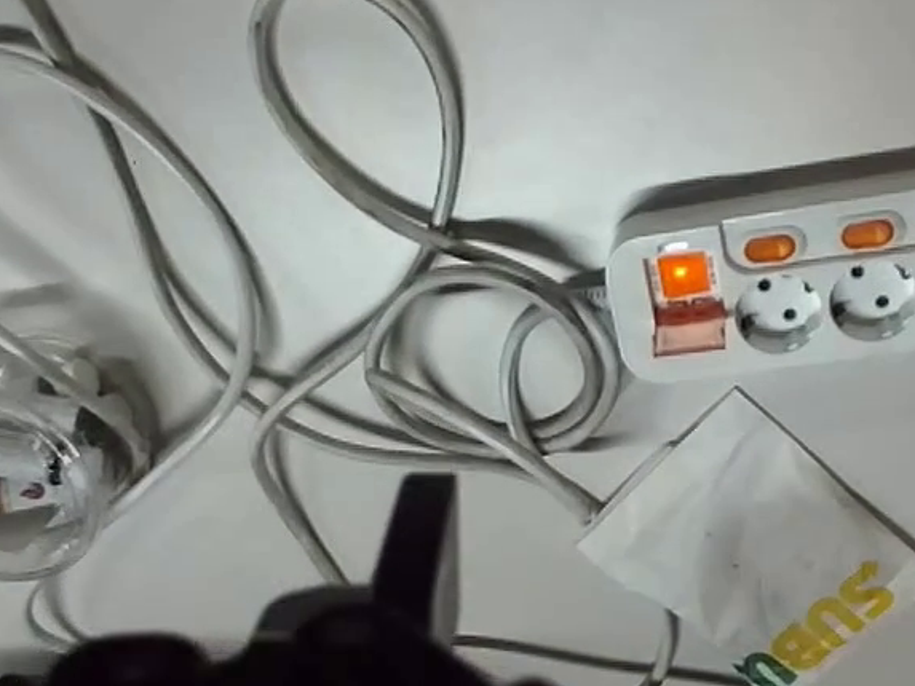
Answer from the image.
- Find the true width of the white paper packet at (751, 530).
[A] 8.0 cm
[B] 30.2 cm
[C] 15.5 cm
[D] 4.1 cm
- C
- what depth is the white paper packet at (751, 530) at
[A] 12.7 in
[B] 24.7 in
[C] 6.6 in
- B
